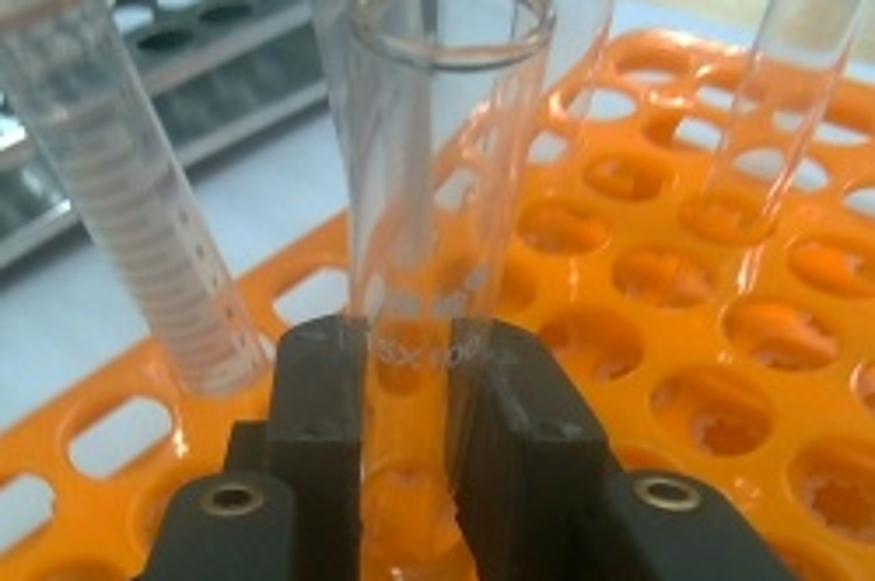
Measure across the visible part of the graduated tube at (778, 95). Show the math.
Actual size ≈ 1.5 cm
Edges: (742, 79), (822, 116)
Size in pixels = √((822 - 742)² + (116 - 79)²) = 88 px
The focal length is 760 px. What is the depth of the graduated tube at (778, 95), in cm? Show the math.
Depth = focal length · actual size / size in pixels = 760 · 1.5 / 88 = 13.0 cm
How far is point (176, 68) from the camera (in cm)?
22.8
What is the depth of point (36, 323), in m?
0.220
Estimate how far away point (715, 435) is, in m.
0.119
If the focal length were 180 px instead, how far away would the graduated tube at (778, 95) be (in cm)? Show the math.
Depth = focal length · actual size / size in pixels = 180 · 1.5 / 88 = 3.1 cm
